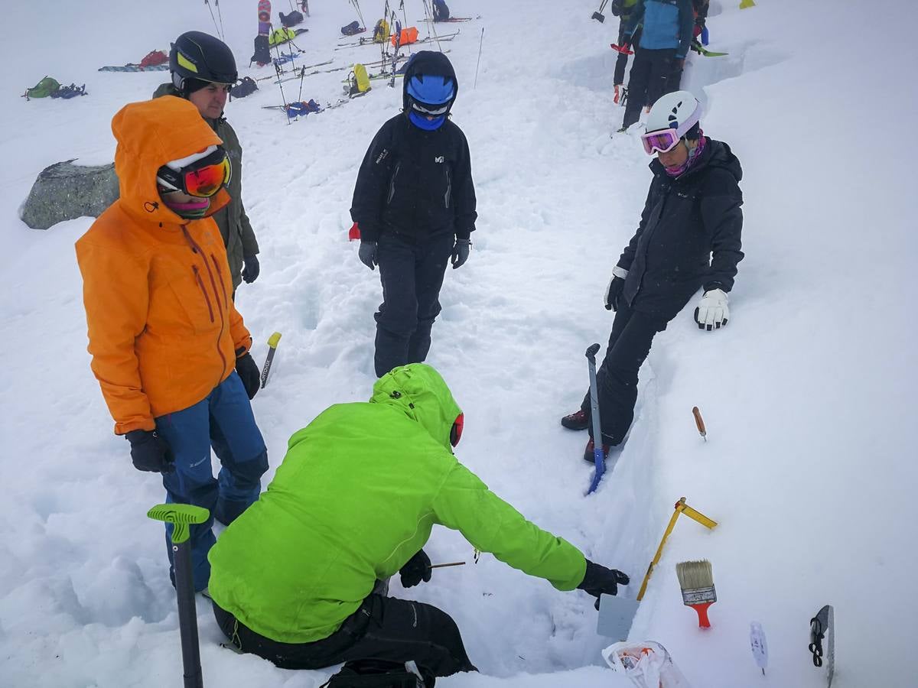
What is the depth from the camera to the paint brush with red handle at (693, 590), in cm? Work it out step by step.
Edges: (693, 560), (704, 629)
Physical size parallel to the image plane ~ 22.3 cm
Size in the image = sqrt((704 - 693)**2 + (629 - 560)**2) = 70 px
Focal length ~ 550 px
Distance from the camera = focal length * physical size / size in the image = 550 * 22.3 / 70 = 175.2 cm
